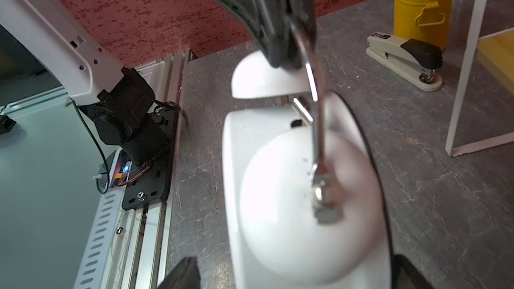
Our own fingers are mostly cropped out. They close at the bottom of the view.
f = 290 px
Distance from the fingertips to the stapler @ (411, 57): 16.8 in.
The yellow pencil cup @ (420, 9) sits 17.7 in from the gripper's fingertips.
